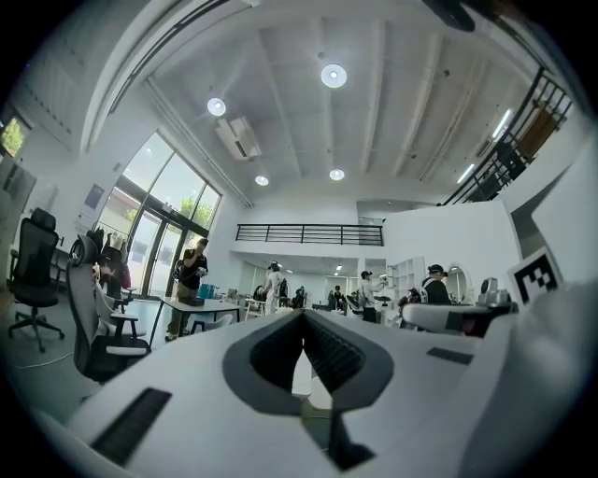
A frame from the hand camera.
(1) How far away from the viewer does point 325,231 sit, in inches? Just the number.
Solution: 211.1
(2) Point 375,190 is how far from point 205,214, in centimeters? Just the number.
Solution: 700.8
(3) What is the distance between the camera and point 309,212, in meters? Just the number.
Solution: 5.772
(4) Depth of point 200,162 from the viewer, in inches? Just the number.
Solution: 158.4
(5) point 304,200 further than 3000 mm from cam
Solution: yes
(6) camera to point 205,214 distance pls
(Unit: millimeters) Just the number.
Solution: 4862
